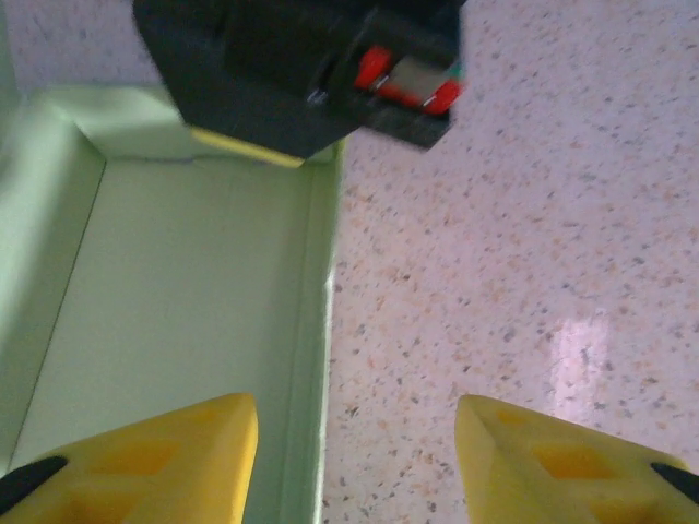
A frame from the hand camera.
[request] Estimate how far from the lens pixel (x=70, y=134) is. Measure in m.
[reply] 0.163 m
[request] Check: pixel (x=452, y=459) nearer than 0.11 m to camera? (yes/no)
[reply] No
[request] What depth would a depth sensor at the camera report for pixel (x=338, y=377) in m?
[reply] 0.155 m
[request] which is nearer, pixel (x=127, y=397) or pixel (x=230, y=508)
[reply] Pixel (x=230, y=508)
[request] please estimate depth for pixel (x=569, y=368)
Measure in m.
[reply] 0.156 m
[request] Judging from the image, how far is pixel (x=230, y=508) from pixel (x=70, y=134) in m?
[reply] 0.153 m
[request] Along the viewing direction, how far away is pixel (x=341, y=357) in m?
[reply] 0.157 m
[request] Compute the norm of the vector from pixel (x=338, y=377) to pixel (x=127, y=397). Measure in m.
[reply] 0.076 m
